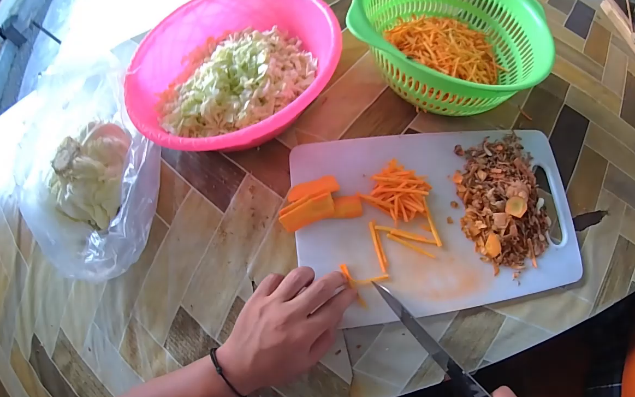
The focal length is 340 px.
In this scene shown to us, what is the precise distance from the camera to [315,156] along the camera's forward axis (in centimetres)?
37.2

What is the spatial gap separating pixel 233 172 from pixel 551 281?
0.39 m

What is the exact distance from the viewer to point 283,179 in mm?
369

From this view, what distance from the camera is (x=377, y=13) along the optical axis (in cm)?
37.4

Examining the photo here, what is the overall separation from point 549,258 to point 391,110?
260 millimetres

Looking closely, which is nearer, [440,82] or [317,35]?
[440,82]

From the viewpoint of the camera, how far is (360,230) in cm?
34.3

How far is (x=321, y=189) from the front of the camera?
13.74 inches

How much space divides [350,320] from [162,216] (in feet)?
0.81

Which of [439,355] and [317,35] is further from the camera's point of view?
[317,35]

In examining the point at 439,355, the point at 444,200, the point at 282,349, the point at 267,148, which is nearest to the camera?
the point at 282,349

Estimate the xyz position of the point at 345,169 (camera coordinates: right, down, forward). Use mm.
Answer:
(30, -32, 363)

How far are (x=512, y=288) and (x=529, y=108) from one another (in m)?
0.25

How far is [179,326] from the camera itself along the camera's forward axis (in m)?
0.33

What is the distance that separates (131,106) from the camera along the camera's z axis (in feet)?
1.05

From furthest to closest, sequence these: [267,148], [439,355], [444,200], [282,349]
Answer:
[267,148]
[444,200]
[439,355]
[282,349]

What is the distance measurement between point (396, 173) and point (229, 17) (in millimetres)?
310

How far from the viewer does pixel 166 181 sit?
0.39 metres

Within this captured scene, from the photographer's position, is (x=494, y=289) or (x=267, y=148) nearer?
(x=494, y=289)

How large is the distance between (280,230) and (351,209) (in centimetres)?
7.9

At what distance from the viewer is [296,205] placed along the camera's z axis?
34.1 cm

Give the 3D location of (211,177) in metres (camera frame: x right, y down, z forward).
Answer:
(-0.124, -0.025, 0.379)

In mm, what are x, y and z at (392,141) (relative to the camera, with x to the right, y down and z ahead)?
(84, -65, 369)
